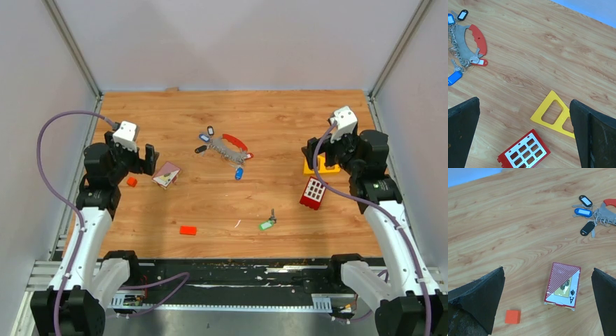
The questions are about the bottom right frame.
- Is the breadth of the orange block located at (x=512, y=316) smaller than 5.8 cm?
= Yes.
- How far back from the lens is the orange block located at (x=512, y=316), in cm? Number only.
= 30.1
